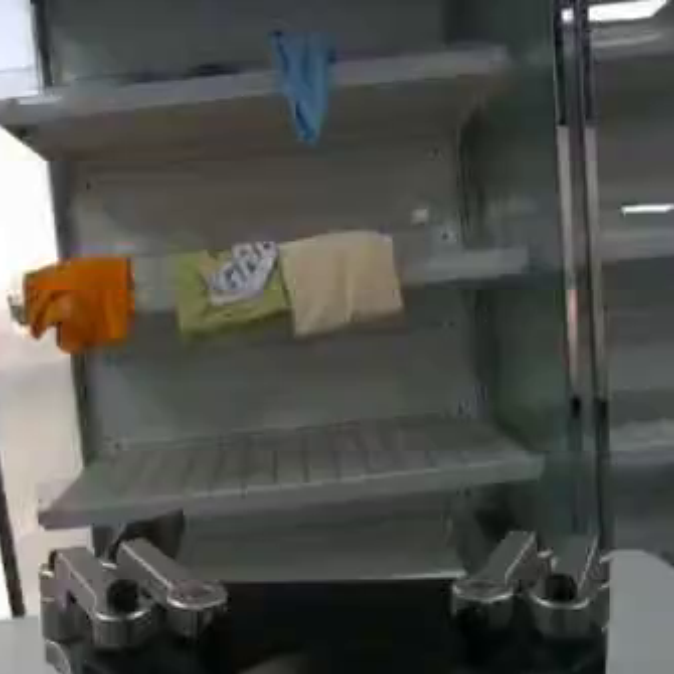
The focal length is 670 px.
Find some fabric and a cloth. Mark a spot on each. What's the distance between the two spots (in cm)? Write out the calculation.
Fabric: pixel (230, 294), depth ≈ 112.8 cm
Cloth: pixel (339, 266), depth ≈ 113.4 cm
Gap in the image plane ≈ 19.0 cm
Depth gap = 113.4 - 112.8 = 0.6 cm
Total distance = √(gap in the image plane² + depth gap²) = √(19.0² + 0.6²) = 19.0 cm
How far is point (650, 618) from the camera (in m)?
0.521
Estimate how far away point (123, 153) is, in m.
1.417
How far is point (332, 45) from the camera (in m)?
1.482
